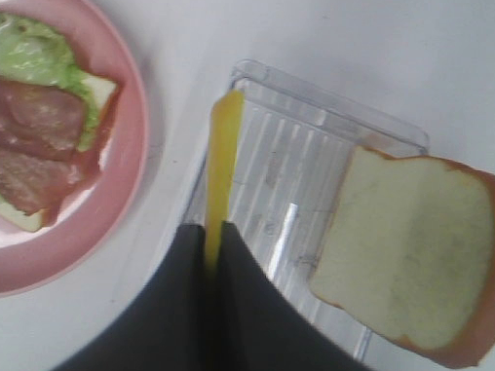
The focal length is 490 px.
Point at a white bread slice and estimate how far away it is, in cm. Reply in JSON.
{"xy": [418, 262], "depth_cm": 25.0}
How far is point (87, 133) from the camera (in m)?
0.300
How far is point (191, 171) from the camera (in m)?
0.337
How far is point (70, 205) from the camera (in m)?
0.322
